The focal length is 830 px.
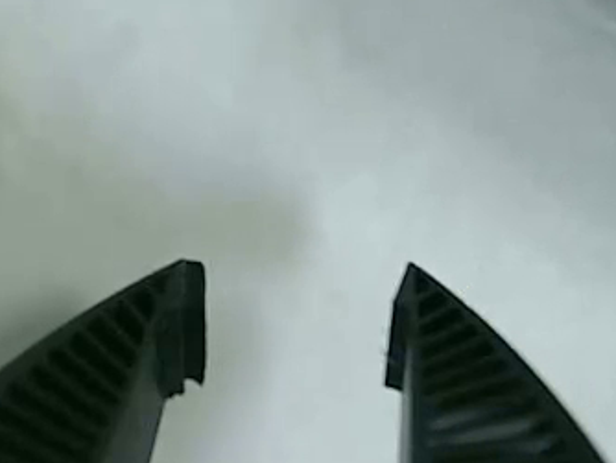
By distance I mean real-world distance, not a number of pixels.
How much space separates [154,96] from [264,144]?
2.1cm

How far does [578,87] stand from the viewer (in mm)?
162

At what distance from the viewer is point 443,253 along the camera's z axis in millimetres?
153

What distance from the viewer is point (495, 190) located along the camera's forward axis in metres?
0.156

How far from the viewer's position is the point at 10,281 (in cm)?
13.2

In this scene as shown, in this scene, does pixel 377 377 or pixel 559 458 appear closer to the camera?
pixel 559 458

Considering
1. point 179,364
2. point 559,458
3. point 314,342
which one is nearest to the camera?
point 559,458

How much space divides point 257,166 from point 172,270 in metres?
0.029

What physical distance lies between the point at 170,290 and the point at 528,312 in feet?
0.232

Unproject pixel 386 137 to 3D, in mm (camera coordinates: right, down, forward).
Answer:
(14, -17, 151)

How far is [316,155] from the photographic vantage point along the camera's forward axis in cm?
14.7

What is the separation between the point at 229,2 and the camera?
0.144 m

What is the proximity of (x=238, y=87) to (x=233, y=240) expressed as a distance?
2.7cm

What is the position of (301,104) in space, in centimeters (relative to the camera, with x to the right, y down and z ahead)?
(-0.1, -2.3, 14.7)

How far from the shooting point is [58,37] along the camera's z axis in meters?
0.136

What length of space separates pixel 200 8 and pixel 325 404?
7.2 cm

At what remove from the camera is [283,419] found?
144mm

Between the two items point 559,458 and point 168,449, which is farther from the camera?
point 168,449

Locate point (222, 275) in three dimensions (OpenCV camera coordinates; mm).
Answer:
(-15, 8, 142)

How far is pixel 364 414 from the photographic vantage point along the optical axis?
148mm

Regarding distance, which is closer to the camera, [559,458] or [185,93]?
[559,458]

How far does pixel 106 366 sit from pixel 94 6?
6.4cm

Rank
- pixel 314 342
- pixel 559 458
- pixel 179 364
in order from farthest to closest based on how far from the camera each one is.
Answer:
pixel 314 342
pixel 179 364
pixel 559 458
